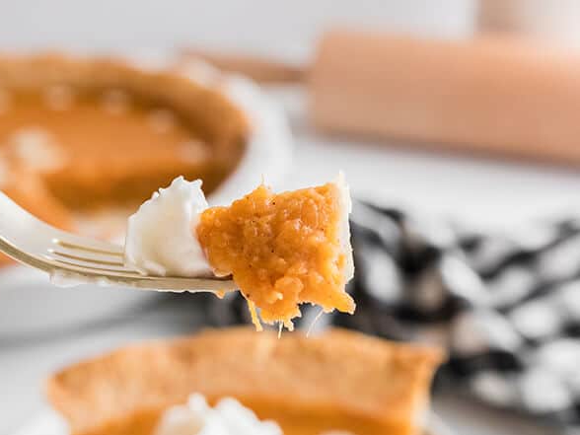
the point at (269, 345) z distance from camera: 46.2 centimetres
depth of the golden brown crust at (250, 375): 45.5 centimetres
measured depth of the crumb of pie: 33.4 centimetres
